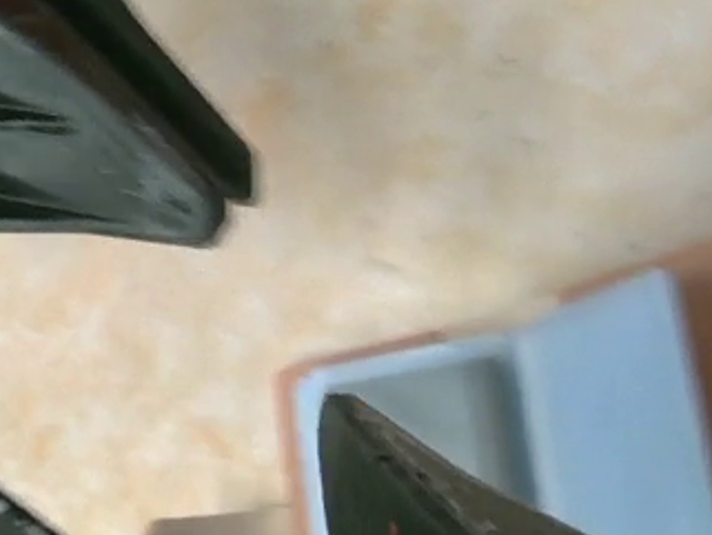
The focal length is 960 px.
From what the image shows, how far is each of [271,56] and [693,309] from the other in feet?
0.512

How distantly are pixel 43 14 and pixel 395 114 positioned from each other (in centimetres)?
13.0

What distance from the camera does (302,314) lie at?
0.990ft

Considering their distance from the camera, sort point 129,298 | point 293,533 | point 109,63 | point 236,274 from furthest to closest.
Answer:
point 129,298
point 236,274
point 293,533
point 109,63

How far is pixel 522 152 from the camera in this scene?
26.3 centimetres

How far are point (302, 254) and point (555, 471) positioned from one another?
0.104m

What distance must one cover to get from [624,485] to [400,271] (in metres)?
0.087

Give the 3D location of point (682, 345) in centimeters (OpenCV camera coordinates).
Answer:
(6.4, 1.6, 21.3)

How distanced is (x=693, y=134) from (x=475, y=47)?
0.063 metres

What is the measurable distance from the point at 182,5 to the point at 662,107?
0.580 ft

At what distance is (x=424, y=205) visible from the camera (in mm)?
279

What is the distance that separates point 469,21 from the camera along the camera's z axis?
0.275 metres

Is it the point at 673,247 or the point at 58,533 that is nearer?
the point at 673,247

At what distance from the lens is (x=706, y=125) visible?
0.778ft

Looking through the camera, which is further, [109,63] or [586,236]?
[586,236]

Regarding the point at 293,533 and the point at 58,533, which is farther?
the point at 58,533

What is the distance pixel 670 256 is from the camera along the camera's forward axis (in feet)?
0.772

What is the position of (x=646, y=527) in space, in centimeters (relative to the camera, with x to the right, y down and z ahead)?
(5.8, 5.4, 21.6)

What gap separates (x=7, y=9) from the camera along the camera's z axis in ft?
0.566

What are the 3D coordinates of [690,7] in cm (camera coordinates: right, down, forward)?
(7.4, -5.9, 24.1)

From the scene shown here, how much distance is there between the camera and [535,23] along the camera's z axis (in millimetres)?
264

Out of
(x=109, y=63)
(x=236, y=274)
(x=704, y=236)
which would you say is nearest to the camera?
(x=109, y=63)

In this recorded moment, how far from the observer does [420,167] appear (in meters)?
0.281
